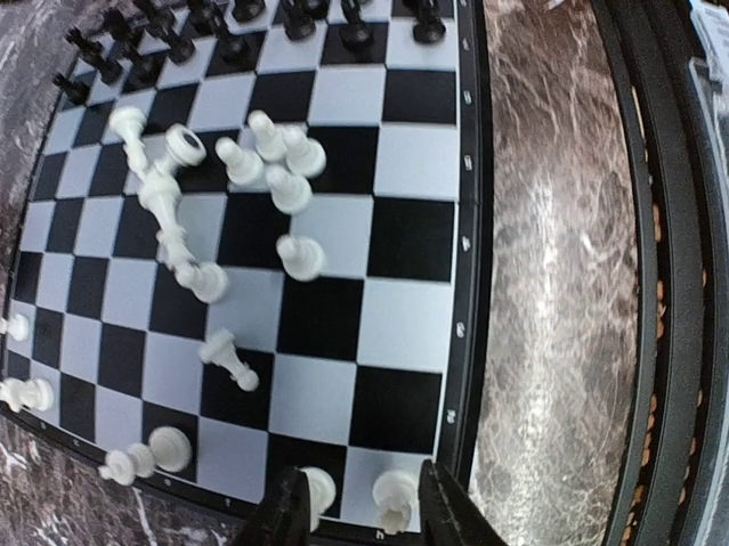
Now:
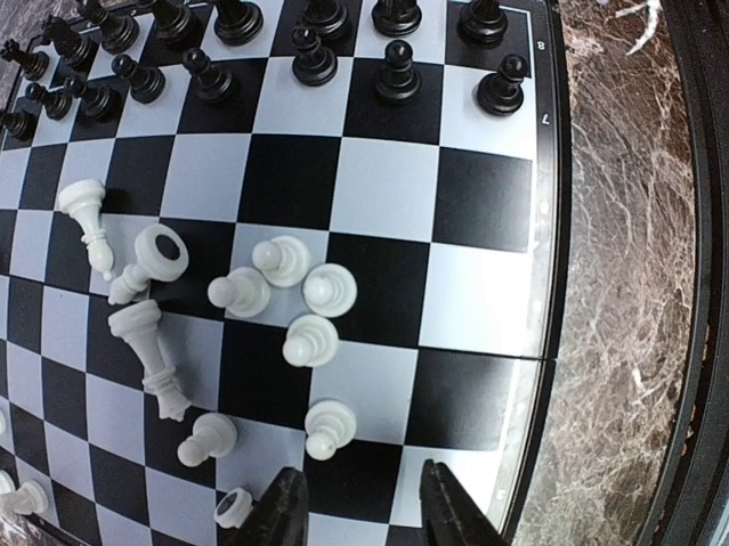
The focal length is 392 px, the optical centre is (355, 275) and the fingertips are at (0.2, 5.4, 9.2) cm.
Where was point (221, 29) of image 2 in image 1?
[237, 12]
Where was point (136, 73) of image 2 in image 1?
[176, 41]
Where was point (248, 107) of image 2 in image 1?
[253, 59]
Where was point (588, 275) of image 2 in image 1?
[521, 156]
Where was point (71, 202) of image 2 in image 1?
[118, 120]
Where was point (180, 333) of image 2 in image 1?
[194, 208]
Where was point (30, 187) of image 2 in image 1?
[82, 132]
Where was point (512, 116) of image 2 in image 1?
[440, 44]
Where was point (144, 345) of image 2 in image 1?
[164, 208]
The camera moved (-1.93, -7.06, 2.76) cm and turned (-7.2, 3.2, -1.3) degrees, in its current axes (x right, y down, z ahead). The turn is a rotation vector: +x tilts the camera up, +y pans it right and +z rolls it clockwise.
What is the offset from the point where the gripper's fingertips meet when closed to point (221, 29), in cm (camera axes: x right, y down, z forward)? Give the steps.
In image 1: (237, 12)
Lens distortion: too large to triangulate
Depth by eye ≈ 12.2 cm
Right of the camera ≈ -5.0 cm
Down from the camera ≈ -9.3 cm
From the fingertips = (right, down, depth) - fingertips = (-5.0, -9.3, 12.2) - (0.2, 5.4, 9.2) = (-5.2, -14.7, 3.0) cm
Would the fingertips close on that exact spot? no
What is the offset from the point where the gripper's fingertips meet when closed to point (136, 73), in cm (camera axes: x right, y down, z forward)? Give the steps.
In image 1: (176, 41)
Lens distortion: too large to triangulate
Depth by eye ≈ 11.7 cm
Right of the camera ≈ -8.2 cm
Down from the camera ≈ -7.5 cm
From the fingertips = (right, down, depth) - fingertips = (-8.2, -7.5, 11.7) - (0.2, 5.4, 9.2) = (-8.4, -12.9, 2.5) cm
Would the fingertips close on that exact spot? no
